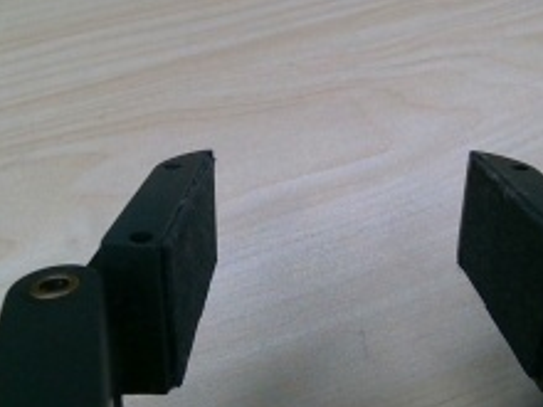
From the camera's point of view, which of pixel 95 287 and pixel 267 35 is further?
pixel 267 35

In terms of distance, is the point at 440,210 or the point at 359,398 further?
the point at 440,210

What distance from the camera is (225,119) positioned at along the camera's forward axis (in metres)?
0.172

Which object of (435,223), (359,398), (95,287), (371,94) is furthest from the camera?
(371,94)

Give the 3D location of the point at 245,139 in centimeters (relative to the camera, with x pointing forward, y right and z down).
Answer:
(16.7, -0.8, -2.0)

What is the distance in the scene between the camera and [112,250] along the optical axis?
76 mm

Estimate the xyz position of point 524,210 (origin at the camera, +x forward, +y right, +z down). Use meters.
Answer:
(0.082, 0.040, 0.001)

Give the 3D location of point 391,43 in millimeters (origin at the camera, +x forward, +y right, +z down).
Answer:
(183, 42, -56)

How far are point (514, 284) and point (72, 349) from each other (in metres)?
0.066

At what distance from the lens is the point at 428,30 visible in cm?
18.4

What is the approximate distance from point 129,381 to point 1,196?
106 mm

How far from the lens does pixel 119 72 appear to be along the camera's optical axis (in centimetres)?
18.6

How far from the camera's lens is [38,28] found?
0.200 metres

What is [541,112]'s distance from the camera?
0.163 metres

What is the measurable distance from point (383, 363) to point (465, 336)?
22mm

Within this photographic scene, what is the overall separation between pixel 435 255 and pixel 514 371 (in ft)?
0.113

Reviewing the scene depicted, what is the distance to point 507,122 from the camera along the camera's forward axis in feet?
0.532

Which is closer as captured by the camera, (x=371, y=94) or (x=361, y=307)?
(x=361, y=307)

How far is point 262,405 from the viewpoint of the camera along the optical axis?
0.421ft

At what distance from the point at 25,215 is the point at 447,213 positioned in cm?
12.2

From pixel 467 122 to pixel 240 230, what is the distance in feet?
0.257

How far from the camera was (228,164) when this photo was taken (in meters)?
0.163

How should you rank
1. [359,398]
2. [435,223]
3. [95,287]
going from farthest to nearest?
[435,223] > [359,398] > [95,287]
